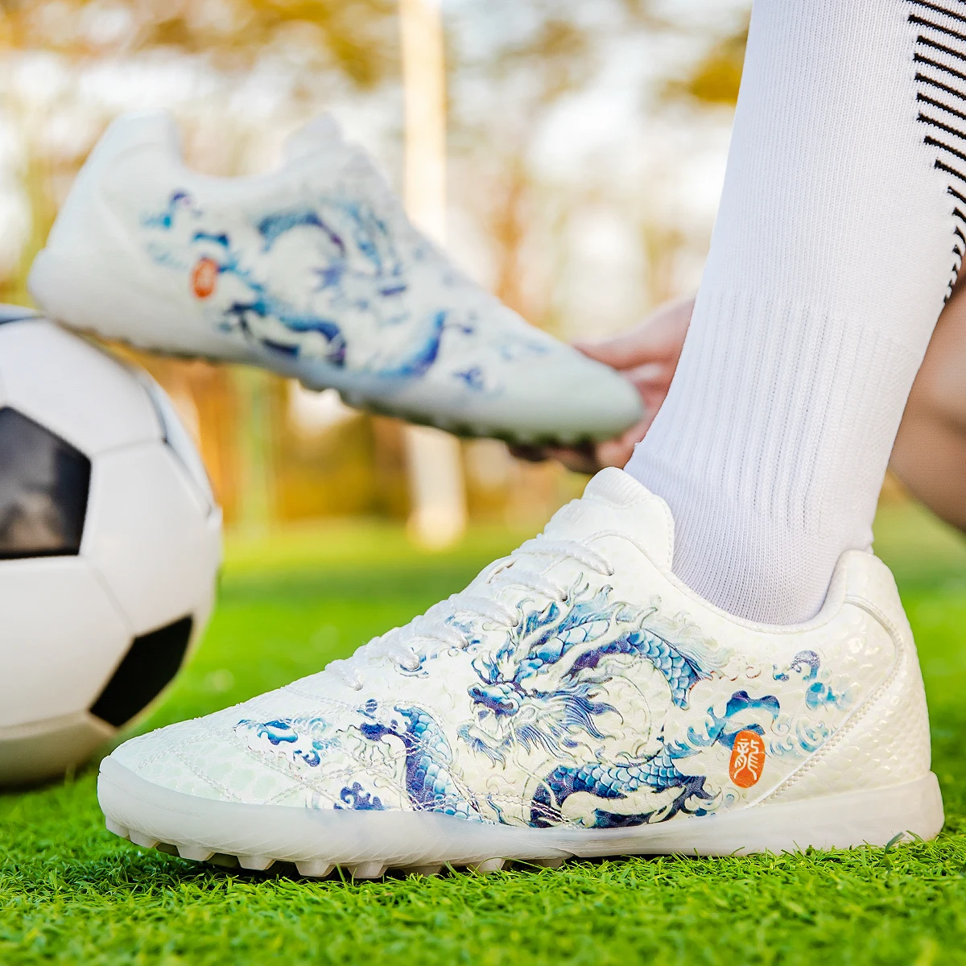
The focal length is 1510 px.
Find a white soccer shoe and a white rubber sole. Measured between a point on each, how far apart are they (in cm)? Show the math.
White soccer shoe: at (562, 724), depth ≈ 50.2 cm
White rubber sole: at (480, 839), depth ≈ 49.3 cm
Offset in the image plane ≈ 4.5 cm
Depth offset = 50.2 - 49.3 = 0.9 cm
Total distance = √(offset in the image plane² + depth offset²) = √(4.5² + 0.9²) = 4.6 cm
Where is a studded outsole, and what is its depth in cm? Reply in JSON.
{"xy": [370, 405], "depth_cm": 74.0}
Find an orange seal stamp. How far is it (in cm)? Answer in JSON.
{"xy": [747, 758], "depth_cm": 50.8}
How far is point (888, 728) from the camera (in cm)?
51.9
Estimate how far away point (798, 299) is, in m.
0.526
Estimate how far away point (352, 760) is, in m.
0.490
